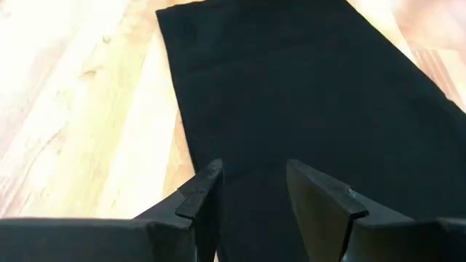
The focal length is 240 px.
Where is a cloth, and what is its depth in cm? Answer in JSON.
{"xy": [300, 88], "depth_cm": 23.4}
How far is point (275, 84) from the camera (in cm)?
23.7
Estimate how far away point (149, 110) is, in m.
0.227
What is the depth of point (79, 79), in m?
0.252
